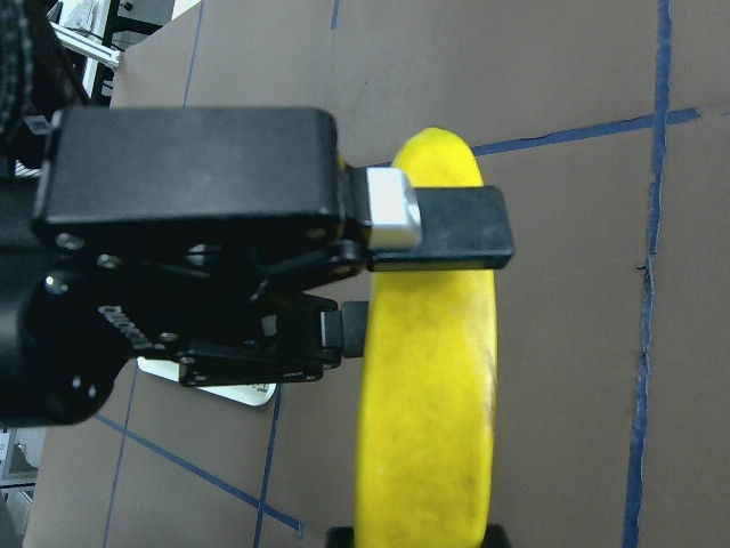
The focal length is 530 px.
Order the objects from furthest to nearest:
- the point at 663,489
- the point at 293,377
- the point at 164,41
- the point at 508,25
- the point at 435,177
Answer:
the point at 164,41 > the point at 508,25 > the point at 663,489 > the point at 293,377 > the point at 435,177

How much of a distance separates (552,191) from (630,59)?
0.114m

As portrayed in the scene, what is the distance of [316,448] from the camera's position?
1.873 ft

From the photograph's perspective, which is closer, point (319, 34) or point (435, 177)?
point (435, 177)

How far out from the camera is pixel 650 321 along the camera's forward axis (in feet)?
1.207

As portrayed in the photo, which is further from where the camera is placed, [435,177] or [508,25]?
[508,25]

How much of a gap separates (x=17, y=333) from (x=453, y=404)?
0.353ft

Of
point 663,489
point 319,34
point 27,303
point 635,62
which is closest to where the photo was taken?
point 27,303

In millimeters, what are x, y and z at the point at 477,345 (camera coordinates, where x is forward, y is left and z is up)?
(144, -30, -20)

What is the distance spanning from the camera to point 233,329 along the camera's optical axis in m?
0.169

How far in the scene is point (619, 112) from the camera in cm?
40.9

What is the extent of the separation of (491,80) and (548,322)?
23.8 cm

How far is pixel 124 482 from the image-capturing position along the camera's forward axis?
85.8cm

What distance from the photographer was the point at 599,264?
0.399 meters

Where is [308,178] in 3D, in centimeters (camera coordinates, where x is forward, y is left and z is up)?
(12.1, 1.3, 2.1)

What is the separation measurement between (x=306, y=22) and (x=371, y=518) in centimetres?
73.2

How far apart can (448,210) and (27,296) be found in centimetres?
10.6

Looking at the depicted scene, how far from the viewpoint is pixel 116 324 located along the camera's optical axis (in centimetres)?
15.5

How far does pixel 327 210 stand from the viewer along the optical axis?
0.120 m

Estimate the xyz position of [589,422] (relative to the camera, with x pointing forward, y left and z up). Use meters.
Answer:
(0.384, -0.162, -0.110)

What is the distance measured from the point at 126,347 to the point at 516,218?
36.2cm

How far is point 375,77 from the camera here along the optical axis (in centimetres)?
61.3

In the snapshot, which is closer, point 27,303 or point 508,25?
point 27,303
